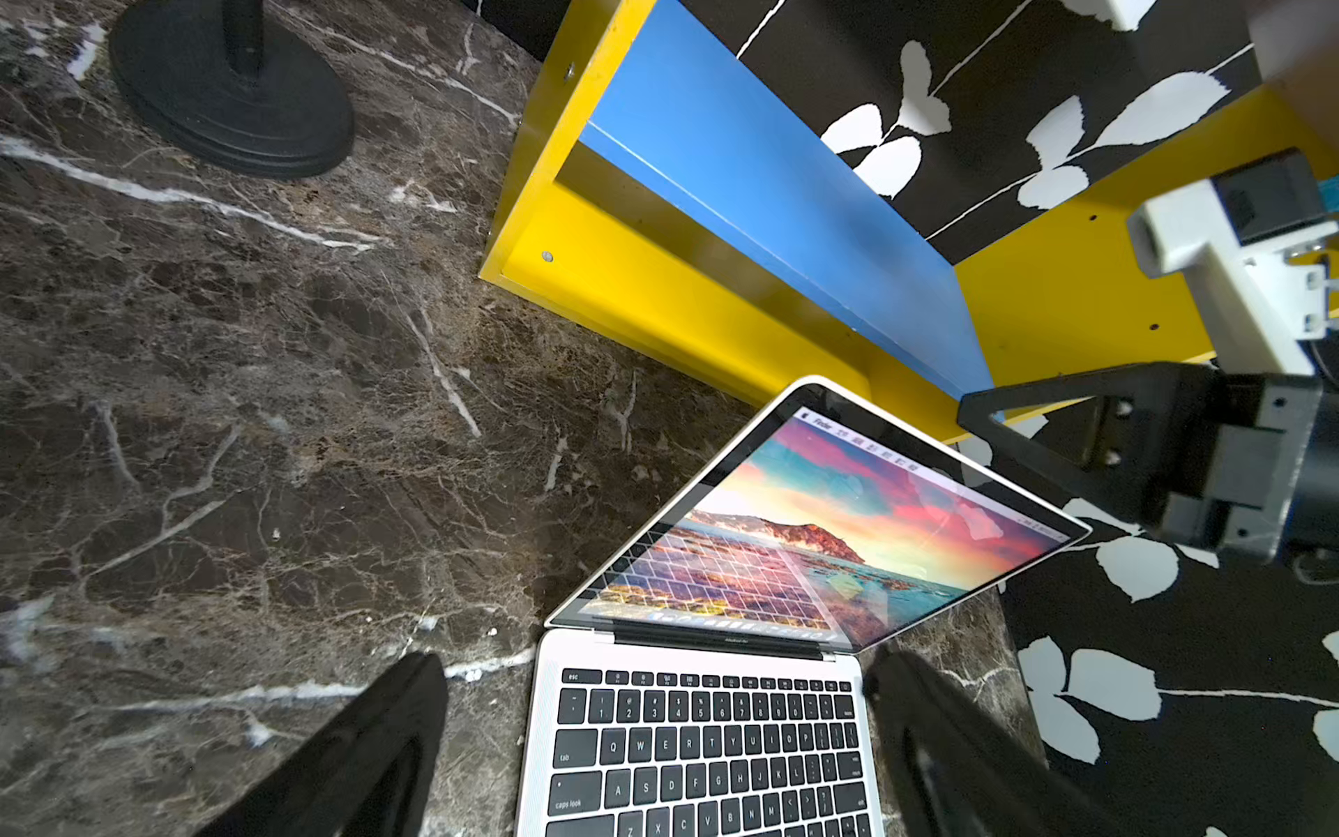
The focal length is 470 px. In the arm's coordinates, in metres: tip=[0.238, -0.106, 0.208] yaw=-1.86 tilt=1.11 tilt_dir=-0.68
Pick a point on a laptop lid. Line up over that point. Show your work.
Laptop lid: pixel (839, 527)
Going straight down, the gripper lands at: (422, 681)
Gap right in the picture ≈ 0.149 m
Gap up in the picture ≈ 0.062 m
Picture right, in the arm's axes = (cos(yaw), sin(yaw)) = (cos(-1.86), sin(-1.86)) = (-0.285, -0.958)
Picture up, in the arm's axes = (-sin(yaw), cos(yaw)) = (0.958, -0.285)
Move = gap right × picture right + gap up × picture up = 0.149 × (-0.285, -0.958) + 0.062 × (0.958, -0.285) = (0.017, -0.160) m
Target = tip + move = (0.238, -0.106) + (0.017, -0.160) = (0.255, -0.266) m
Distance to move = √(0.017² + (-0.160)²) = 0.161 m
Lined up before moving (within 0.02 m)? 0.161 ≥ 0.02, so no
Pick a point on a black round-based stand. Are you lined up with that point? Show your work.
Black round-based stand: pixel (225, 82)
Going straight down, the gripper lands at: (422, 681)
Gap right in the picture ≈ -0.169 m
Gap up in the picture ≈ 0.274 m
Picture right, in the arm's axes = (cos(yaw), sin(yaw)) = (cos(-1.86), sin(-1.86)) = (-0.285, -0.958)
Picture up, in the arm's axes = (-sin(yaw), cos(yaw)) = (0.958, -0.285)
Move = gap right × picture right + gap up × picture up = -0.169 × (-0.285, -0.958) + 0.274 × (0.958, -0.285) = (0.311, 0.084) m
Target = tip + move = (0.238, -0.106) + (0.311, 0.084) = (0.549, -0.022) m
Distance to move = √(0.311² + 0.084²) = 0.322 m
Lined up (within 0.02 m)? 0.322 ≥ 0.02, so no
